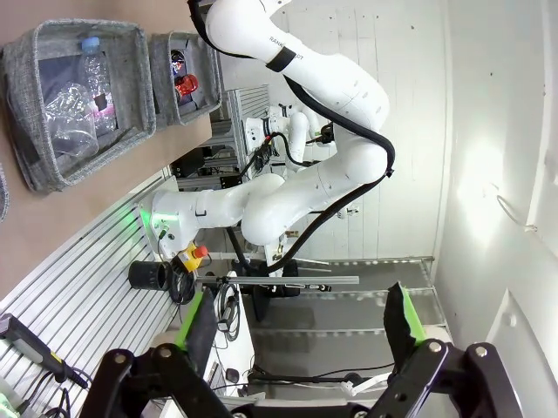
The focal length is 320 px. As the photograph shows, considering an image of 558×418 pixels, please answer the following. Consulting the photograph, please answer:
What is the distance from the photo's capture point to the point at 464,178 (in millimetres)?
2907

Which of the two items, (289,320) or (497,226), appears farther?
(289,320)

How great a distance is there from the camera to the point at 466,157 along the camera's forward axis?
2.832 m

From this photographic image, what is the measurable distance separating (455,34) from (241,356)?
3.509m

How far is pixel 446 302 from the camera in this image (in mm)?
3324

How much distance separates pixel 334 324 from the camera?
125.88 inches

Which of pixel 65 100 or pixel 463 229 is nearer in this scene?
pixel 65 100

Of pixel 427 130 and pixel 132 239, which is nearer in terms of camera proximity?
pixel 132 239

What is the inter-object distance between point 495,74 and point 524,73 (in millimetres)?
458

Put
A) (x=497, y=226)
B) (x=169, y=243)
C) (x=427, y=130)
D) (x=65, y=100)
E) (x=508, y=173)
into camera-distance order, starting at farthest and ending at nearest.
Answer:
(x=427, y=130) > (x=497, y=226) > (x=508, y=173) > (x=169, y=243) > (x=65, y=100)

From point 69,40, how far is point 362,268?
4.157 metres

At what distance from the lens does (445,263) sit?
3.502 meters

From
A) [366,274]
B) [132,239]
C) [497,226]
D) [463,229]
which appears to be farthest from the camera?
[366,274]

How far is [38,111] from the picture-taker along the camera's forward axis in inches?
10.82

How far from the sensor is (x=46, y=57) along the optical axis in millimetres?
333

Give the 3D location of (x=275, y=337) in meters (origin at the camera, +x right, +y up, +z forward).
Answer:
(-0.079, -1.281, 3.116)

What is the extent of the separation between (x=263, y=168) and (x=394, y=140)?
74.40 inches

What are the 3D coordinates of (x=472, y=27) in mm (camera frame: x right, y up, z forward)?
(1772, 1741, 2197)

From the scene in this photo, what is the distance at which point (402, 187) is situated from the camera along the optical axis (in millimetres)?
3648

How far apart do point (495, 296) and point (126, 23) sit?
2.840 metres

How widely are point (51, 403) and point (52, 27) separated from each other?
2.173ft

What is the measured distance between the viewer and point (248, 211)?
83.0 centimetres

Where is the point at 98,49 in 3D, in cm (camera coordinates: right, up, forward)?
(-30.9, 27.6, 41.4)
